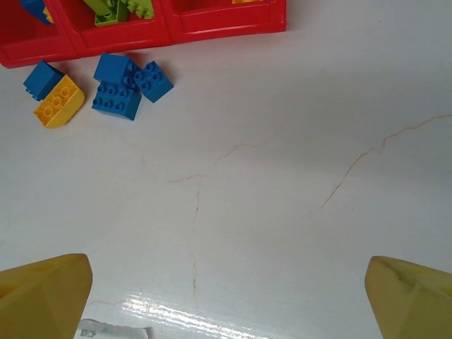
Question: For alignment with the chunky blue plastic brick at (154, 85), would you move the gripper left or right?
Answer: left

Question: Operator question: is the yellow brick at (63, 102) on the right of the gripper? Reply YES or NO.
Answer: NO.

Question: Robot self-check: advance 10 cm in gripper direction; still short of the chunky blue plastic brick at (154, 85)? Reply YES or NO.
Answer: YES.

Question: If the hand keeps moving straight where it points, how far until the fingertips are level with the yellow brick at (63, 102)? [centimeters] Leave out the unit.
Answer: 26.0

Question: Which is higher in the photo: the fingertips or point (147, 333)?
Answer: The fingertips.

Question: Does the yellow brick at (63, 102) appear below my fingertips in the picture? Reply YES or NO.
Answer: NO.

